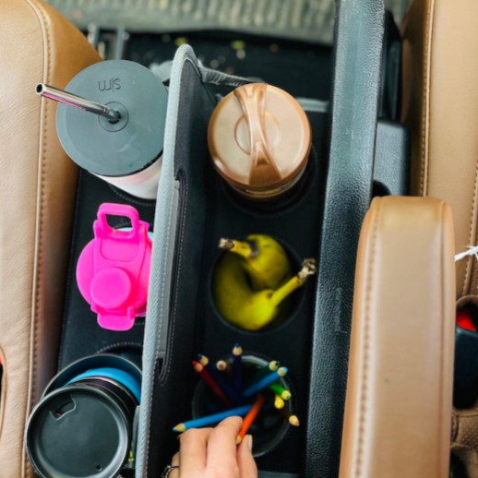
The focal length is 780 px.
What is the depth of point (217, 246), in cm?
79.6
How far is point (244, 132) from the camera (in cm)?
65.0
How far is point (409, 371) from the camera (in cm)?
46.5
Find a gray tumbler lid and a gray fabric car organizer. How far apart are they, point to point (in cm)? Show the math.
Gray tumbler lid: at (120, 135), depth ≈ 66.0 cm
Gray fabric car organizer: at (169, 274), depth ≈ 61.8 cm
Offset across the image ≈ 12.7 cm
Depth offset = 66.0 - 61.8 = 4.2 cm
Distance = sqrt(offset across the image^2 + depth offset^2) = sqrt(12.7^2 + 4.2^2) = 13.4 cm
